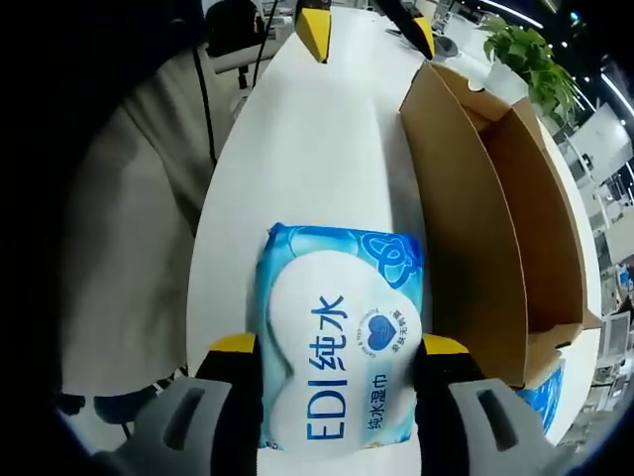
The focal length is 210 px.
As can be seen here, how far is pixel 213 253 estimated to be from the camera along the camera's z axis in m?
0.144

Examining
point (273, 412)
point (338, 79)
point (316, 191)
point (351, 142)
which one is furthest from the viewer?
point (338, 79)

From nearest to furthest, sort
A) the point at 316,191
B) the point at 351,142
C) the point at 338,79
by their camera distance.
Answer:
1. the point at 316,191
2. the point at 351,142
3. the point at 338,79

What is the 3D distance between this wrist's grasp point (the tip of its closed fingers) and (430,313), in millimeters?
72

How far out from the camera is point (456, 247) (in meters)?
0.132

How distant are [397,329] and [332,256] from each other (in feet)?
0.152

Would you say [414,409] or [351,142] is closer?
[414,409]

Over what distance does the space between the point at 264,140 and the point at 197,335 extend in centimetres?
18.8

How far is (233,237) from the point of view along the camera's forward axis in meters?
0.150

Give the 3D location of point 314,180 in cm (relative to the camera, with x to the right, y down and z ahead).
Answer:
(-1.6, -5.3, 17.5)

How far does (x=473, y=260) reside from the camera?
113 mm

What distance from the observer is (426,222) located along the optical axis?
0.176 m

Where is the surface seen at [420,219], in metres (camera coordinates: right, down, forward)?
(0.079, -0.020, 0.178)

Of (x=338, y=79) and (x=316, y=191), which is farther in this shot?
(x=338, y=79)

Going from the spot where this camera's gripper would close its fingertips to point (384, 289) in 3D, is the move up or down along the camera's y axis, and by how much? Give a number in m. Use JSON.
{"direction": "up", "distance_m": 0.033}

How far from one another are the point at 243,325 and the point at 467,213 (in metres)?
0.175

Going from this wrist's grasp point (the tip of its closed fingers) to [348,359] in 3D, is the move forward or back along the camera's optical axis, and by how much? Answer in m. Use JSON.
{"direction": "back", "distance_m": 0.047}

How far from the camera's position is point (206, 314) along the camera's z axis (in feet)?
0.422

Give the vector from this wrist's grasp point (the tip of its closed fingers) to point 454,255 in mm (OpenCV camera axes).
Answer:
(76, -46, 6)

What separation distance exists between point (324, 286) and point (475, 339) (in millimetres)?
101

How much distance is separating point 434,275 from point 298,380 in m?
0.133

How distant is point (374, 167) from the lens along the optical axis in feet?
0.621

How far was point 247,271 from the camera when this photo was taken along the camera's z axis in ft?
0.471

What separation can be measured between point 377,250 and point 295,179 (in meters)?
0.103

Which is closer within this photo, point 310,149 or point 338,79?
point 310,149

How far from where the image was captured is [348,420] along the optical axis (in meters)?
0.070

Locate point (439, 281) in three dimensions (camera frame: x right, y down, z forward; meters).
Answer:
(0.084, 0.031, 0.149)
